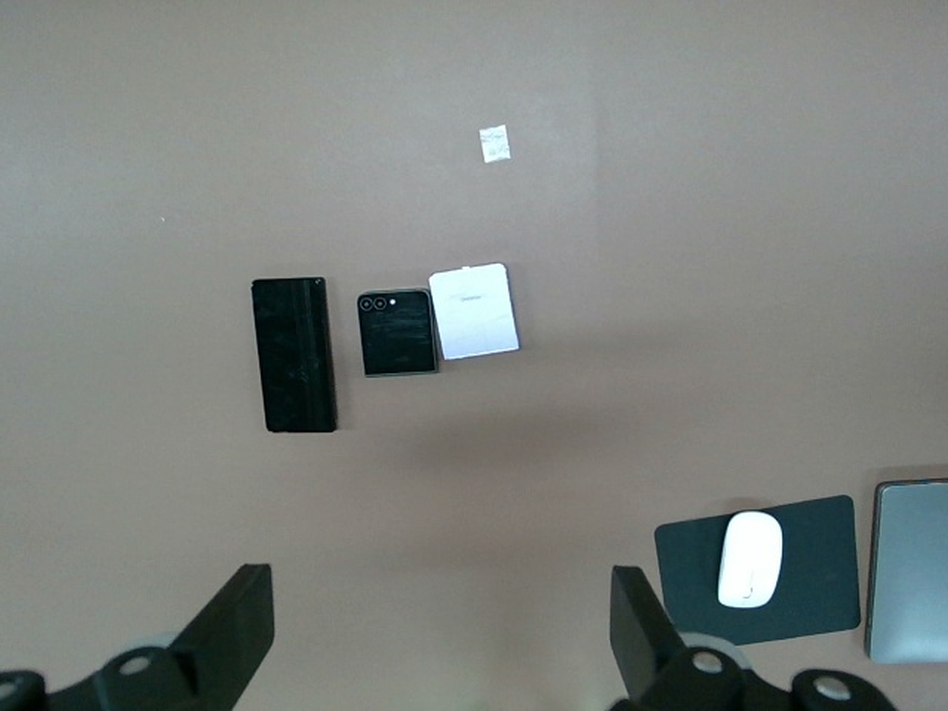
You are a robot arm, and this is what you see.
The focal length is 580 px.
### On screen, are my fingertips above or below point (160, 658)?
above

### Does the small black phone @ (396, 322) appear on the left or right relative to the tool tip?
left

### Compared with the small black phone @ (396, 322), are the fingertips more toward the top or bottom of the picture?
bottom

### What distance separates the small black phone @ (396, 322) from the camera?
approx. 557 mm

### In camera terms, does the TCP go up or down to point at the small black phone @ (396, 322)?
up

